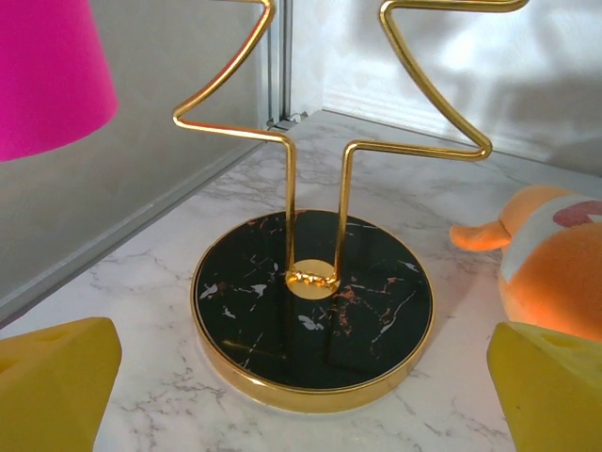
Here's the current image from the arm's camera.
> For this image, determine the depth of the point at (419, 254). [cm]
29 centimetres
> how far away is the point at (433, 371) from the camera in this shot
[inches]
8 inches
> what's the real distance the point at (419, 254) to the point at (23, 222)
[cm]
31 centimetres
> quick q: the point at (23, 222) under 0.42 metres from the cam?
yes
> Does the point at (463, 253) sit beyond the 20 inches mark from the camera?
no
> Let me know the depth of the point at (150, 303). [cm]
24 centimetres
